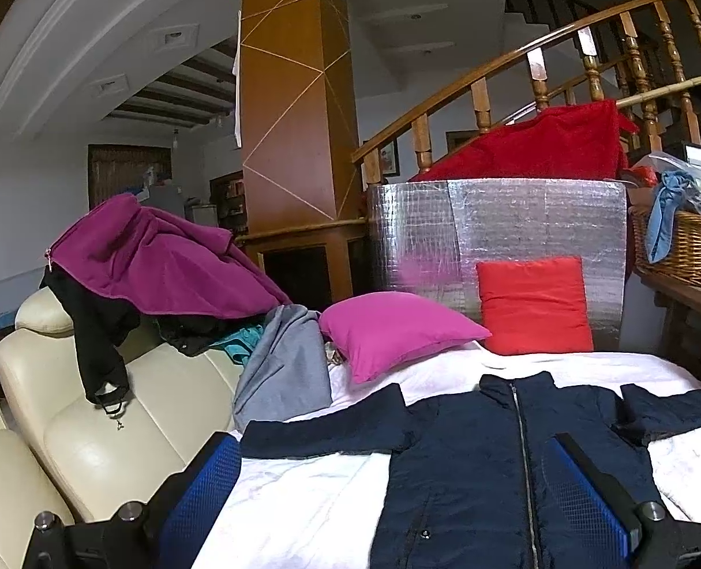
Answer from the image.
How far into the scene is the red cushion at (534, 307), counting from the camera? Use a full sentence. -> From the lens, the red cushion at (534, 307) is about 106.0 centimeters away.
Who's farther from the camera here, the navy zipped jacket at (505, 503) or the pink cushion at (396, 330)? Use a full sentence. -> In terms of distance to the camera, between the navy zipped jacket at (505, 503) and the pink cushion at (396, 330) the larger belongs to the pink cushion.
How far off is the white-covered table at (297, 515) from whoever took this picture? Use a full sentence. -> The white-covered table at (297, 515) has a depth from the camera of 47.2 centimeters.
